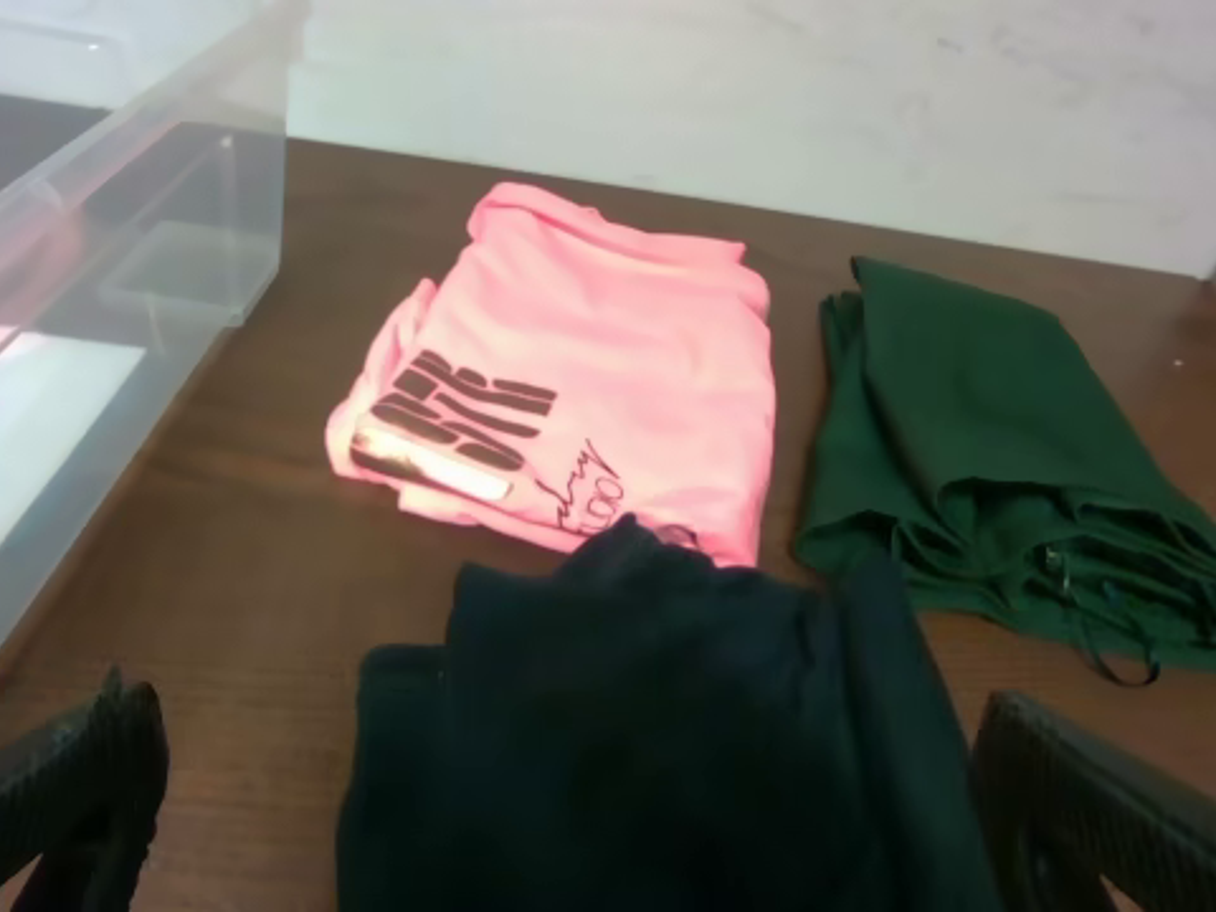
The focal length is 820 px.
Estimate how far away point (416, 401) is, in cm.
32.9
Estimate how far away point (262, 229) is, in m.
0.397
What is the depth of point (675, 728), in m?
0.246
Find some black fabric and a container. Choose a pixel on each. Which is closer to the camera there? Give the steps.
Black fabric: at (665, 743), depth: about 24.2 cm
Container: at (41, 203), depth: about 20.4 cm
Comparison: 20.4 < 24.2
Answer: container
